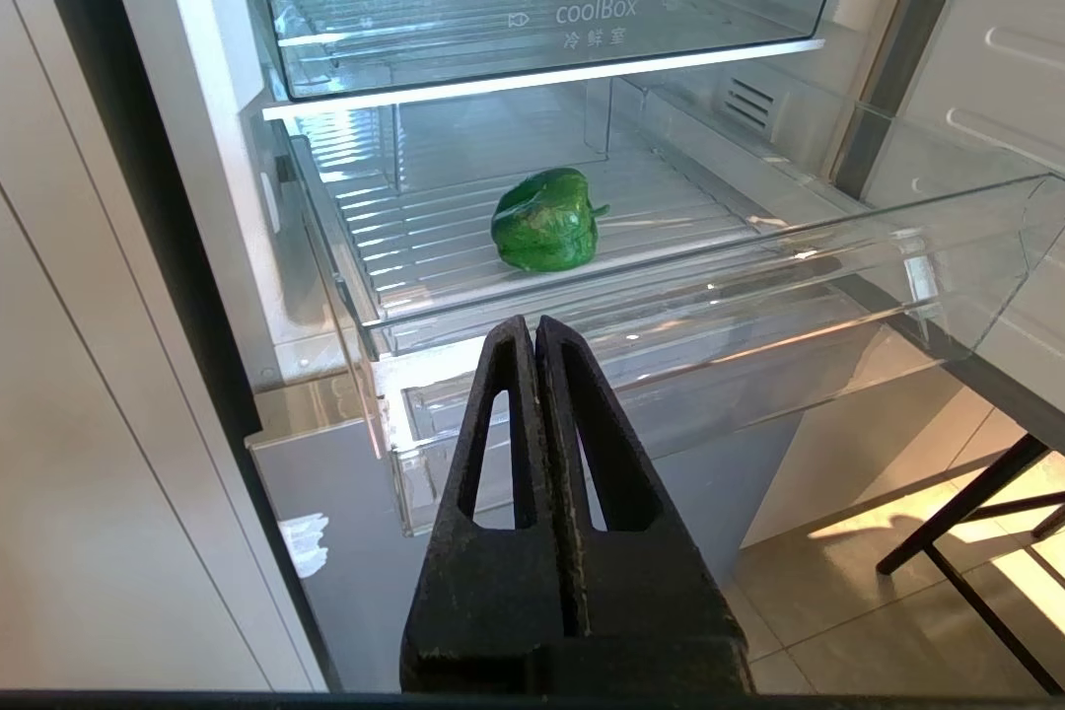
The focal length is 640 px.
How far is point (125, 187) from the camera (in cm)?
40.7
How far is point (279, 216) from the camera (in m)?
0.460
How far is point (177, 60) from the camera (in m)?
0.363
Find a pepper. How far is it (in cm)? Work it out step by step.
Pixel: (544, 221)
Endpoints: (495, 245), (593, 205)
Size in pixels = √((593 − 495)² + (245 − 205)²) = 106 px
Actual size ≈ 8.6 cm
Distance = focal length × actual size / size in pixels = 640 × 8.6 / 106 = 51.9 cm
